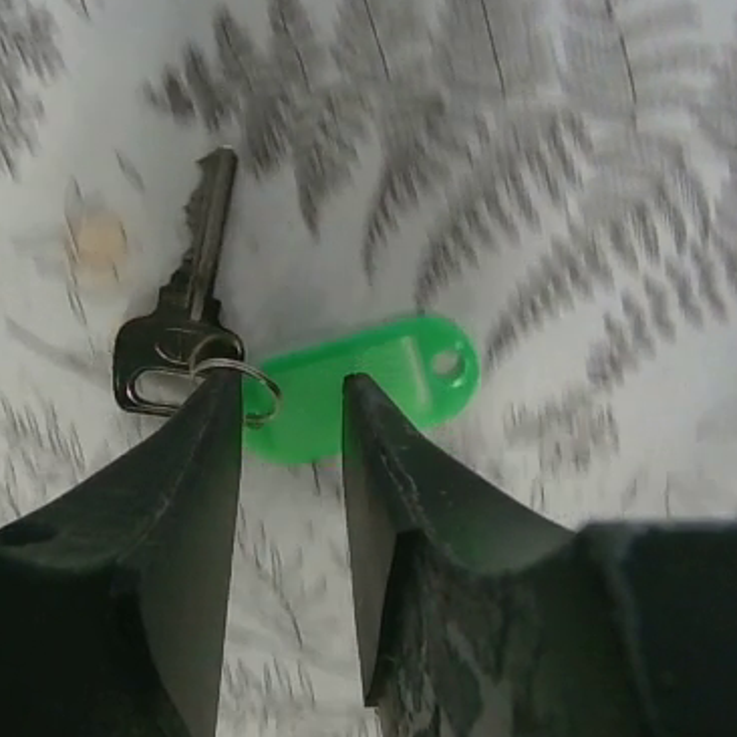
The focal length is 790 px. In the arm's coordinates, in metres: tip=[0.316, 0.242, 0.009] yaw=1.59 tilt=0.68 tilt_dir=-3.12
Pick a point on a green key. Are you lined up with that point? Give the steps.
Green key: pixel (419, 357)
Spot straight below the gripper: (291, 389)
Gap right in the image ≈ 0.024 m
Gap up in the image ≈ 0.006 m
Image right, in the arm's axes = (cos(yaw), sin(yaw)) = (cos(1.59), sin(1.59)) = (-0.019, 1.000)
Image up, in the arm's axes = (-sin(yaw), cos(yaw)) = (-1.000, -0.019)
Move = gap right · image right + gap up · image up = 0.024 · (-0.019, 1.000) + 0.006 · (-1.000, -0.019) = (-0.006, 0.024) m
Goal = tip + move = (0.316, 0.242) + (-0.006, 0.024) = (0.310, 0.266) m
Distance to move = √((-0.006)² + 0.024²) = 0.025 m
Lined up (within 0.02 m)? 0.025 ≥ 0.02, so no
